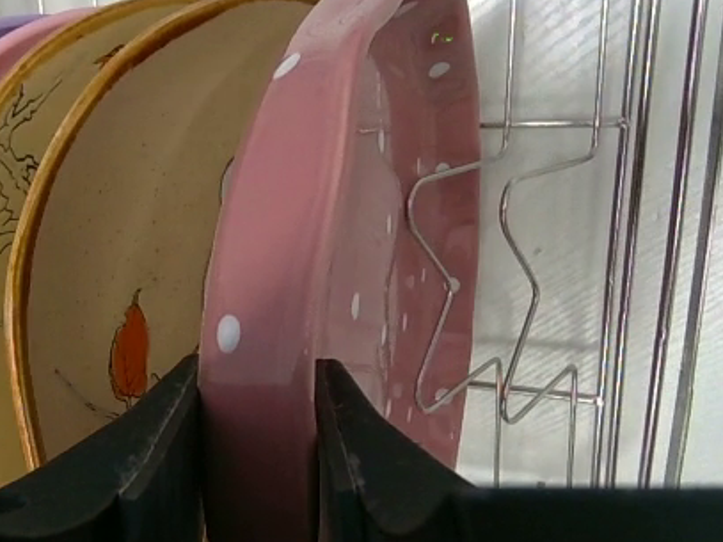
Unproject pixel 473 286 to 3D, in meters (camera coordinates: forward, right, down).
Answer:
(0.270, 0.042, 0.006)

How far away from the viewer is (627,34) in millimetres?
268

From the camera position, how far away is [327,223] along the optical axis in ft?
0.375

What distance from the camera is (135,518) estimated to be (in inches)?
2.85

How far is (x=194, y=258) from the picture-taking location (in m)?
0.183

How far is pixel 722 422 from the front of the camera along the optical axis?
29.6 cm

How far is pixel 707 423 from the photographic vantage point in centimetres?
29.8

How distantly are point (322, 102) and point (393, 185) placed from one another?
0.112 meters

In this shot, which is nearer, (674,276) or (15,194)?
(15,194)

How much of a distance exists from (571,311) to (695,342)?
0.048 metres

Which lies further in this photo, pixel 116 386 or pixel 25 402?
pixel 116 386

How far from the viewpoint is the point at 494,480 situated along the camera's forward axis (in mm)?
330

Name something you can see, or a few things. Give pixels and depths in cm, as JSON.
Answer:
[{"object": "dish rack", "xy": [635, 212], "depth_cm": 28.3}, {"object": "dotted plate", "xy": [334, 176], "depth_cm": 11.7}]

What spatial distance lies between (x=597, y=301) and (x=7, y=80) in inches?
9.31

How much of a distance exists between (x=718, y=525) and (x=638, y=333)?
0.279 m

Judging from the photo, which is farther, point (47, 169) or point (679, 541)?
point (47, 169)

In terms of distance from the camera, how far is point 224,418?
11.5 cm

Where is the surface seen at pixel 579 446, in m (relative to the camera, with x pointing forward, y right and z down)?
(0.316, 0.096, 0.078)
